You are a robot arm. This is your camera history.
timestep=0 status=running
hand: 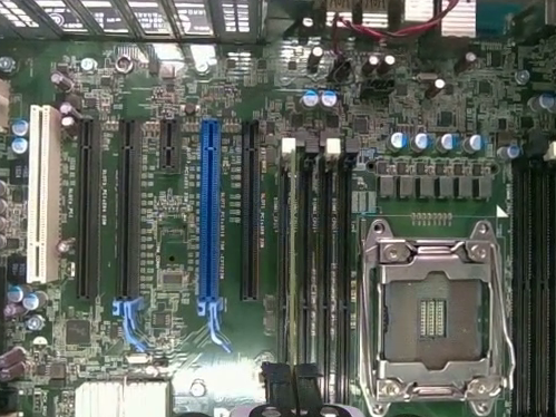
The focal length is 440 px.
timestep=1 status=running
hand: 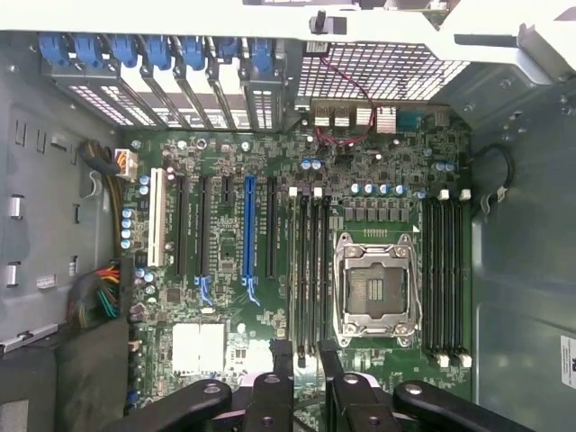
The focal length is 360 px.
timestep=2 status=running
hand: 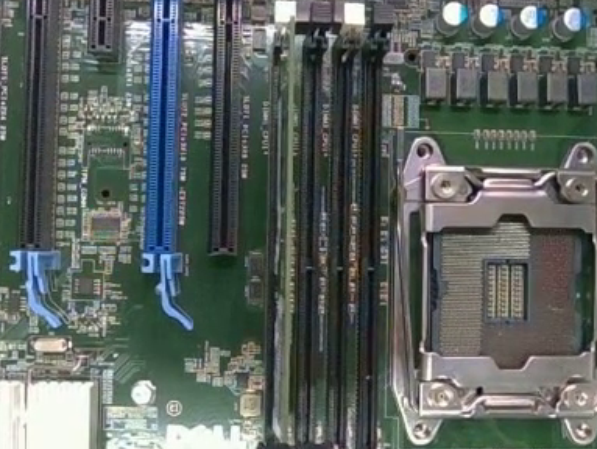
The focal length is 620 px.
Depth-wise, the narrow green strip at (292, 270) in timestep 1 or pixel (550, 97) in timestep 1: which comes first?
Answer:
pixel (550, 97) in timestep 1
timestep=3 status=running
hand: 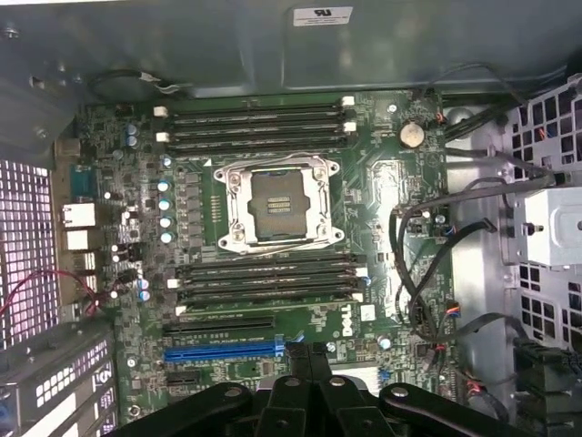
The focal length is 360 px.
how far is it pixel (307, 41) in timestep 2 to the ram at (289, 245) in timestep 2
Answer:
6.7 cm
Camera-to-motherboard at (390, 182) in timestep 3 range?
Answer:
30.1 cm
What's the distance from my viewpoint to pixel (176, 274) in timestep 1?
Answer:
31.2 cm
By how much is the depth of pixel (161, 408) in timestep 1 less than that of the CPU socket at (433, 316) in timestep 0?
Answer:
13.8 cm
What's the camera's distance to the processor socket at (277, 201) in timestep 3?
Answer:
29.6 cm
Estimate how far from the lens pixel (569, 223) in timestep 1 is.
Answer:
22.3 cm
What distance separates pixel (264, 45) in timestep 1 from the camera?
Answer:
20.4 cm
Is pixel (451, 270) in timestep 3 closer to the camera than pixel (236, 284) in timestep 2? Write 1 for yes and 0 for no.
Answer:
0
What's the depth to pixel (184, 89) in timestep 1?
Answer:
23.8 cm
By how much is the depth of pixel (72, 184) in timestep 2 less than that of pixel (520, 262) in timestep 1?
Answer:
6.6 cm
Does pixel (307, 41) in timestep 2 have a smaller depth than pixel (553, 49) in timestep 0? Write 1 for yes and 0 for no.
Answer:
1
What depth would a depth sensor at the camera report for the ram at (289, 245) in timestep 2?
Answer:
20.6 cm
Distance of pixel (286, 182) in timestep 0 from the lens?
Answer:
22.7 cm
